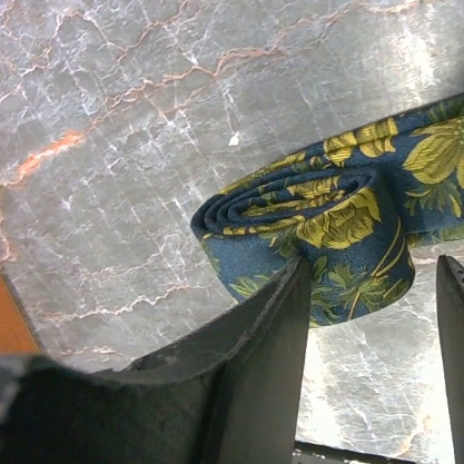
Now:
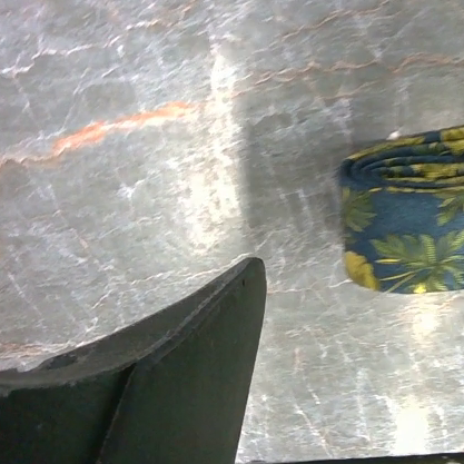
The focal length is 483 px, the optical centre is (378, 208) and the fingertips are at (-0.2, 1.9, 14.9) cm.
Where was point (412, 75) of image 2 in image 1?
[230, 75]
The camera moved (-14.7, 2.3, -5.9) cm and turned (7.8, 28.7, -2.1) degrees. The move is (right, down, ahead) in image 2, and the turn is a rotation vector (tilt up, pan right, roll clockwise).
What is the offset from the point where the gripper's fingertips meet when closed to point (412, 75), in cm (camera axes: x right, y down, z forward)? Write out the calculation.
In image 1: (230, 75)
Lens distortion: small
Without the rotation = (230, 75) rotated by (-7.8, -28.7, 2.1) degrees = (-98, 98)
Shift in x = -98 - 412 = -510 px
Pixels from centre = -98 - 378 = -476 px
Depth = (focal length × move right - pixels from centre × move ahead) / shift = (483 × (-14.7) - (-476) × (-5.9)) / (-510) = (-7100.1 - 2808.4) / (-510) = -9908.5 / (-510) = 19.4 cm
Right of the camera = (x - centre x) × depth / focal length = (412 - 378) × 19.4 / 483 = 1.4 cm
Down from the camera = (y - centre y) × depth / focal length = (75 - 208) × 19.4 / 483 = -5.3 cm
Offset = (right, down, depth) - fingertips = (1.4, -5.3, 19.4) - (-0.2, 1.9, 14.9) = (1.6, -7.2, 4.5) cm
Is that point where the fingertips would close? no
